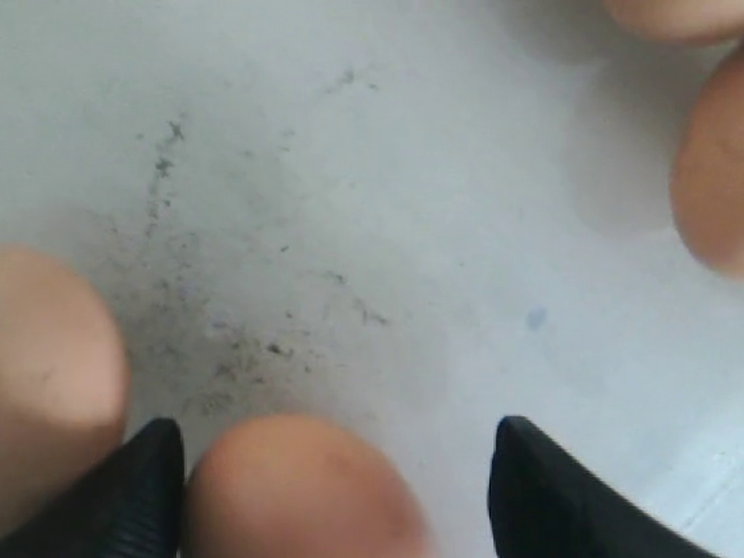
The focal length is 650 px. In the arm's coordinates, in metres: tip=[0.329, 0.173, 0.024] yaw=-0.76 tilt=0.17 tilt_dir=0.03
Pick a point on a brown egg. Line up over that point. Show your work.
Brown egg: at (309, 540)
Where the gripper would land: (340, 464)
Error right in the picture ≈ -0.008 m
Error up in the picture ≈ 0.002 m
Picture right, in the arm's axes = (cos(yaw), sin(yaw)) = (cos(-0.76), sin(-0.76)) = (0.725, -0.689)
Picture up, in the arm's axes = (-sin(yaw), cos(yaw)) = (0.689, 0.725)
Move = error right × picture right + error up × picture up = -0.008 × (0.725, -0.689) + 0.002 × (0.689, 0.725) = (-0.004, 0.007) m
Goal = tip + move = (0.329, 0.173) + (-0.004, 0.007) = (0.325, 0.180) m
Distance to move = √((-0.004)² + 0.007²) = 0.008 m
Lined up before the move (within 0.02 m)? 0.008 < 0.02, so yes
